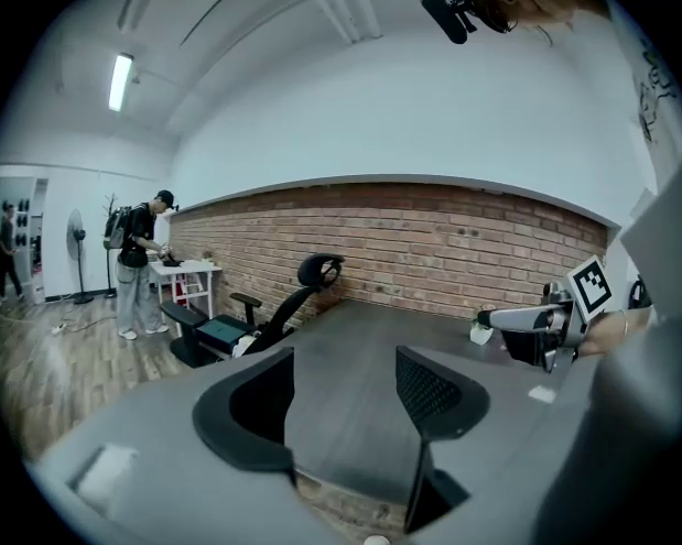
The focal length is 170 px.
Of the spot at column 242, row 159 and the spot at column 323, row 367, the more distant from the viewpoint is the spot at column 242, row 159.
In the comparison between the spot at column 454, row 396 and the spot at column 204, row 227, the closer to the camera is the spot at column 454, row 396.
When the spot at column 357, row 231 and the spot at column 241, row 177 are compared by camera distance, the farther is the spot at column 241, row 177.
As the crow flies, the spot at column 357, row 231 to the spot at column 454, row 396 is 36 inches.
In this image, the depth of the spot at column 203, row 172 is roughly 57 inches.
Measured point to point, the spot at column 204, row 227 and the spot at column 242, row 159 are 40 inches apart.
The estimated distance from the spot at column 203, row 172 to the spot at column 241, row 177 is 37 inches.
